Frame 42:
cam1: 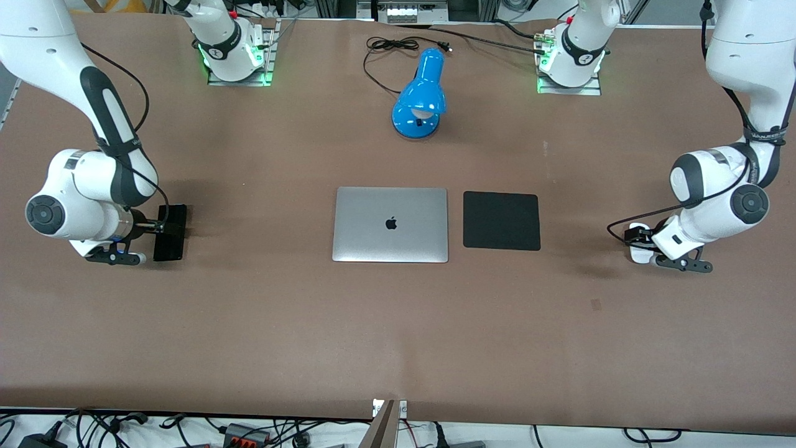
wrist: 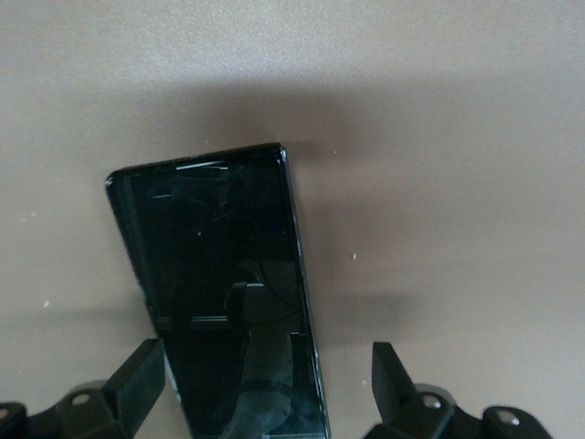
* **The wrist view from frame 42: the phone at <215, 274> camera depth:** 14.8 centimetres
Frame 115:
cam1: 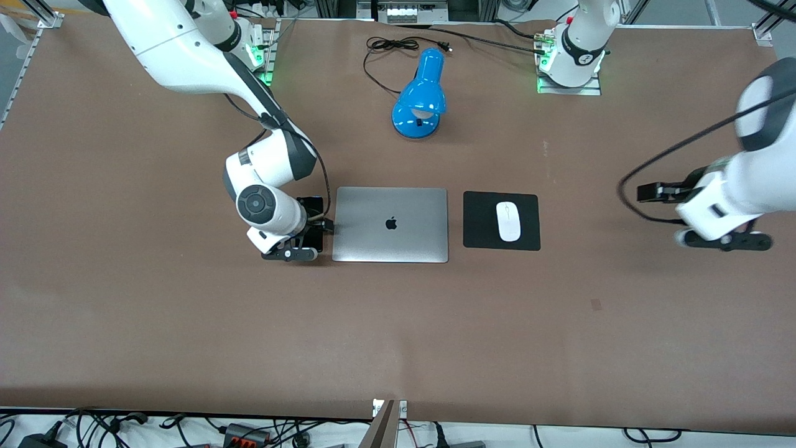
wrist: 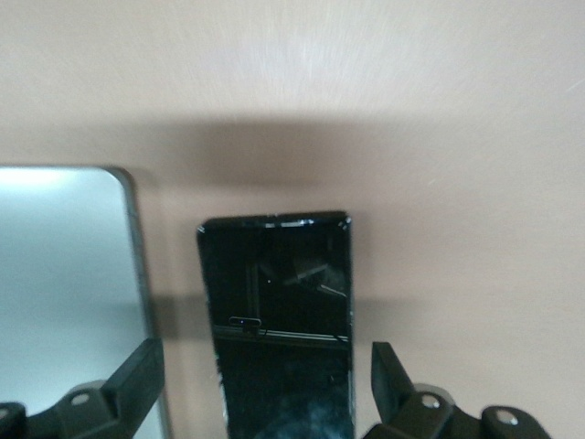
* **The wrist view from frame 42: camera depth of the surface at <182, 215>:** 13.9 centimetres
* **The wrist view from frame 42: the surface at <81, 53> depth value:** 12.6 centimetres
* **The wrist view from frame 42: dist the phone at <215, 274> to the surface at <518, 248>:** 13.8 centimetres
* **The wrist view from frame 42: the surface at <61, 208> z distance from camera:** 14.6 centimetres
